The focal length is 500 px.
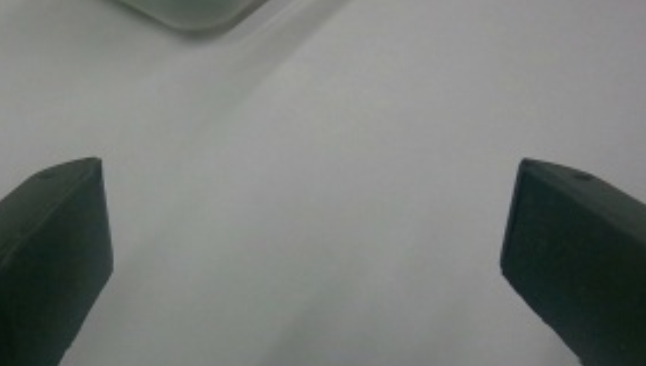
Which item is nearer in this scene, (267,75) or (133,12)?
(267,75)

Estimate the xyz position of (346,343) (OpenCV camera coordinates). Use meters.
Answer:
(0.006, 0.044, 0.136)

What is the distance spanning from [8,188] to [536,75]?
0.20 meters

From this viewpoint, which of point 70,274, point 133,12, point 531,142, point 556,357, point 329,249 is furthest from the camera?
point 133,12

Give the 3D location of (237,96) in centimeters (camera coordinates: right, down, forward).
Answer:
(-3.4, -3.4, 19.6)

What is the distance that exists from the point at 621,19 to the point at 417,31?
8.1cm

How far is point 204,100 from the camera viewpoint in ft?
0.64

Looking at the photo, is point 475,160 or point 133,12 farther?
point 133,12

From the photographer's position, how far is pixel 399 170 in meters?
0.17

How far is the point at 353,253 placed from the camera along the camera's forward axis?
0.15 metres

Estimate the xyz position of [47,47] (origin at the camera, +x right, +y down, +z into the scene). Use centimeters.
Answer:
(-12.6, -6.2, 22.0)

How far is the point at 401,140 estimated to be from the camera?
18.0cm

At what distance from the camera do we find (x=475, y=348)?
136mm

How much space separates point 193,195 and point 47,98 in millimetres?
87

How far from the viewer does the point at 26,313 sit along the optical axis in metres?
0.07

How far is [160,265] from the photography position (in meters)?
0.15

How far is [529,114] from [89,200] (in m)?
0.15

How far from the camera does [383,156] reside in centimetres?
17.6

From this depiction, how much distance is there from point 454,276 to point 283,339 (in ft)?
0.17

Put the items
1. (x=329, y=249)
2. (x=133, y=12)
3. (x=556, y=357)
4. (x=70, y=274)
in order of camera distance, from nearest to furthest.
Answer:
(x=70, y=274) → (x=556, y=357) → (x=329, y=249) → (x=133, y=12)

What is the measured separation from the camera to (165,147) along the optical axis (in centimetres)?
18.1

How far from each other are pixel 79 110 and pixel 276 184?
0.296 ft

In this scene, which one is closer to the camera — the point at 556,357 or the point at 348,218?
the point at 556,357
